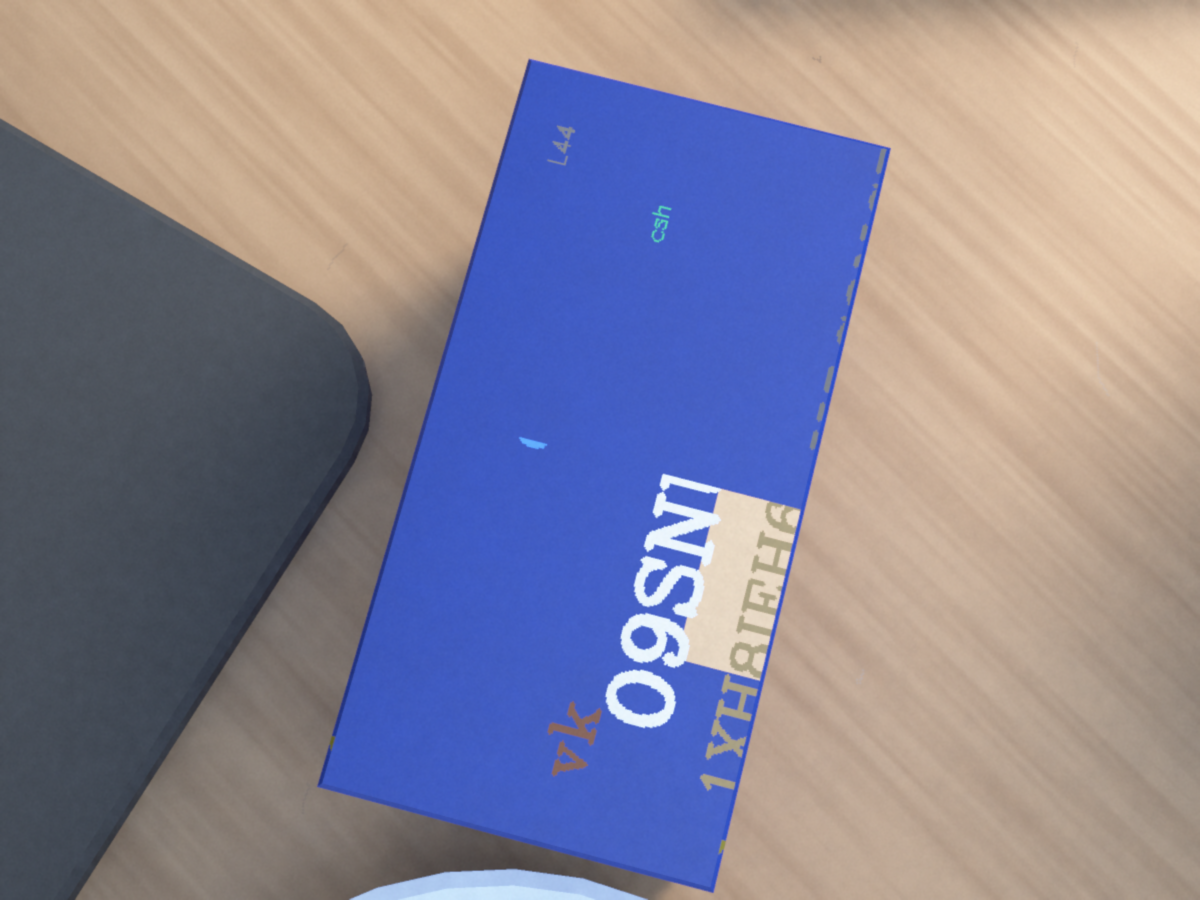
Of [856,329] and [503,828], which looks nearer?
[503,828]

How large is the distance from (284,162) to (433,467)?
0.128 m

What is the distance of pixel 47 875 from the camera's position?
1.110 ft

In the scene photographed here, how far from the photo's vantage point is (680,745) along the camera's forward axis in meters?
0.274

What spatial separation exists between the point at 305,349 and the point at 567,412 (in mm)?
97

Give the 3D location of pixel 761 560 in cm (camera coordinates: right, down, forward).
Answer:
(2.7, 1.9, 28.1)

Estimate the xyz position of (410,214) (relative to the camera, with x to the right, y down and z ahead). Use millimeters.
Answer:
(-43, -54, 379)

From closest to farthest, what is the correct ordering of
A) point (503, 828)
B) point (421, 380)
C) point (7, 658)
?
point (503, 828) < point (7, 658) < point (421, 380)

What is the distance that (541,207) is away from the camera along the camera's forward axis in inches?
11.56

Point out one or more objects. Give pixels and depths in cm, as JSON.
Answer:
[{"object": "box", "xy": [611, 477], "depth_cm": 28.4}]

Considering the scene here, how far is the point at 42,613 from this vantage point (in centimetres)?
35.0

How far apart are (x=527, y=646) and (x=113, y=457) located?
0.413 feet

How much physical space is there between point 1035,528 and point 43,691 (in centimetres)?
21.6

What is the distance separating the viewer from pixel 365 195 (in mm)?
380

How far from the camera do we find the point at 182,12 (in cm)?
38.9

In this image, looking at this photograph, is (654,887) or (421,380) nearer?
(654,887)

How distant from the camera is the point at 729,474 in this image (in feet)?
0.932

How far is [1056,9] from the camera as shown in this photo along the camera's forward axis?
0.391 metres
